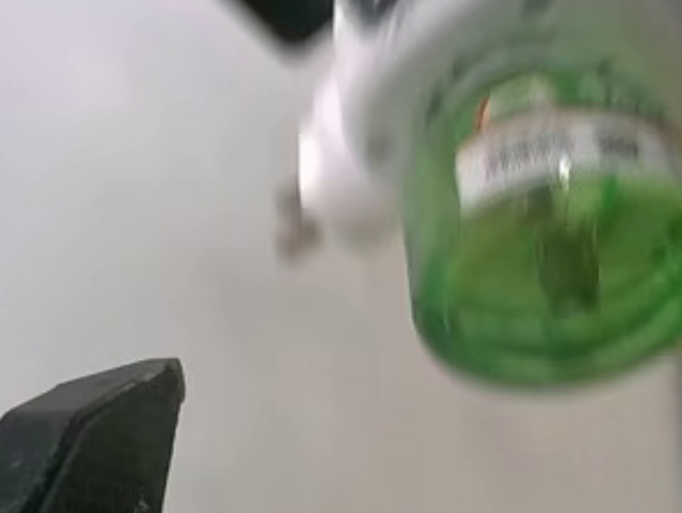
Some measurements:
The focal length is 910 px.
Going by depth from the camera, is the spot at (405, 42) the nearer one relative to the spot at (112, 484)?
No
depth check: the spot at (576, 357) beyond the spot at (345, 144)?
No
Check whether the distance from the camera to the spot at (595, 56) exceeds 200mm.
No
What depth does the camera see the spot at (583, 155) at? Reply in plain English.
The spot at (583, 155) lies at roughly 117mm from the camera.
Where along the depth axis is the spot at (549, 160), counting from the camera? Reply in plain English.
From the lens, the spot at (549, 160) is about 117mm away.
